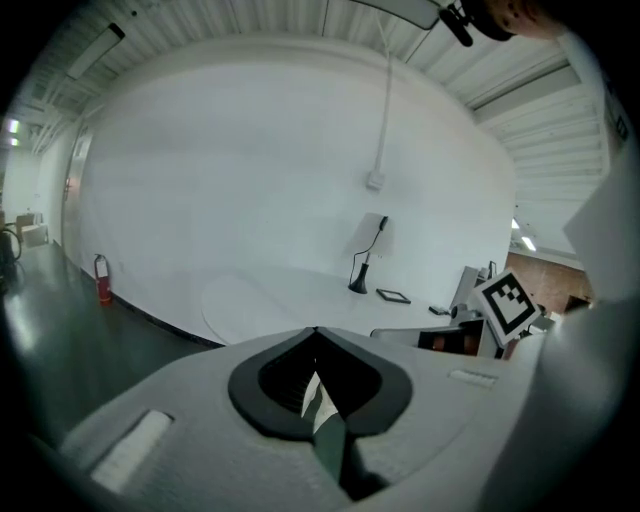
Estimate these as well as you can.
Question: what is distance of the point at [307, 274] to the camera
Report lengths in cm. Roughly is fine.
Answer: 78 cm.

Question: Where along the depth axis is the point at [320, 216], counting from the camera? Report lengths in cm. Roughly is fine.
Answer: 80 cm.

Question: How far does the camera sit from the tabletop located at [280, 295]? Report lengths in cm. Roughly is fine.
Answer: 50 cm.

